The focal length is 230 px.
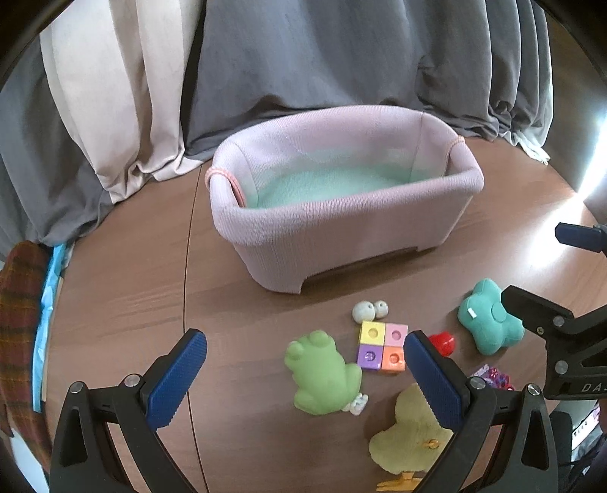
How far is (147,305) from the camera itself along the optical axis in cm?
23.7

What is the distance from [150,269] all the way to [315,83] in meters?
0.445

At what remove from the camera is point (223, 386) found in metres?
0.181

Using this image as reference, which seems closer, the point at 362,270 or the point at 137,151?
the point at 362,270

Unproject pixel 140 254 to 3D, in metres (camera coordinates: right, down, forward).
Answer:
(-0.243, -0.013, 0.288)

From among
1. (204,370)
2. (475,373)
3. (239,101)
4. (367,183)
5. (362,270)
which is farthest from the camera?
(239,101)

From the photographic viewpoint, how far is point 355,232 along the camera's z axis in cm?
15.7

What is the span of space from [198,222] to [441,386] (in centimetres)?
32.7

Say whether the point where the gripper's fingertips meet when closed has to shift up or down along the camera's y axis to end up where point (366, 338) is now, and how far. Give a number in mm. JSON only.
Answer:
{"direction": "down", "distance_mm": 24}

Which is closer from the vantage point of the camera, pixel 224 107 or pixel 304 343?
pixel 304 343

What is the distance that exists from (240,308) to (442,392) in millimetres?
195

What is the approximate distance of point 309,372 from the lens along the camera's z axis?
14.7 centimetres

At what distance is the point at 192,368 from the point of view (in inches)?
3.56

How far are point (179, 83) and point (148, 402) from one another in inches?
16.87

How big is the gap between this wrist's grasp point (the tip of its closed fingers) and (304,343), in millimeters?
34

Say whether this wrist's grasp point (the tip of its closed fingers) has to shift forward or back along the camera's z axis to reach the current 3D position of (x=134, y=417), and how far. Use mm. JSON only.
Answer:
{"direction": "back", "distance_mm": 85}

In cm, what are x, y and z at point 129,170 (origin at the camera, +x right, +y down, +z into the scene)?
(-35.8, -19.2, 35.4)

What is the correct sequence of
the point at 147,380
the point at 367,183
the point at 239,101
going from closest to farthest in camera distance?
1. the point at 147,380
2. the point at 367,183
3. the point at 239,101

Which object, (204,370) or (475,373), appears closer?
(475,373)

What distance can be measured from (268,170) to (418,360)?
0.211 m

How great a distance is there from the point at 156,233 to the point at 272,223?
27.2 cm

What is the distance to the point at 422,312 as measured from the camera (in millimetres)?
199

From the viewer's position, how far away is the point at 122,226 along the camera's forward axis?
34.0 centimetres

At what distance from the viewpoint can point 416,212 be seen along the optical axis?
0.153 m

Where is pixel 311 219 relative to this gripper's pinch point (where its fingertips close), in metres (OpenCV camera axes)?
(0.005, -0.060, 0.003)

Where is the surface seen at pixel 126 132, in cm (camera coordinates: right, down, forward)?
(-30.5, -22.5, 26.7)

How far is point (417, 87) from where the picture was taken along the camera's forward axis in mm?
387
